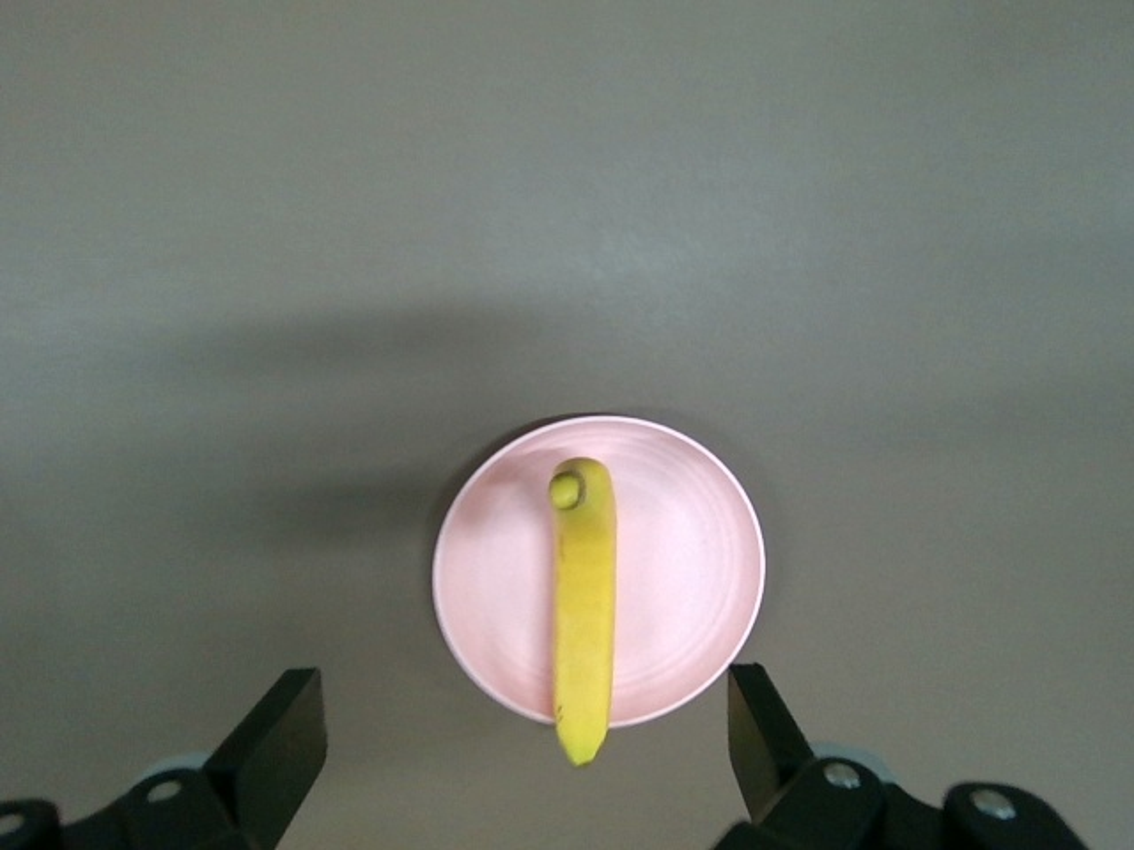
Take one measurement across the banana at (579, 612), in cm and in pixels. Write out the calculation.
Real span ≈ 3.2 cm
Edges: (555, 613), (614, 612)
Span in pixels = √((614 - 555)² + (613 - 612)²) = 59 px
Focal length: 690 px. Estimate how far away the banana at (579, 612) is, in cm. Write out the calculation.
Depth = focal length · real span / span in pixels = 690 · 3.2 / 59 = 37.4 cm
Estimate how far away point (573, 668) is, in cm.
37.8
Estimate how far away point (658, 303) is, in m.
0.394
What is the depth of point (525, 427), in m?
0.403
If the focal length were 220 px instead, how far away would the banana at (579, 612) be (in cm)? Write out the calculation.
Depth = focal length · real span / span in pixels = 220 · 3.2 / 59 = 11.9 cm
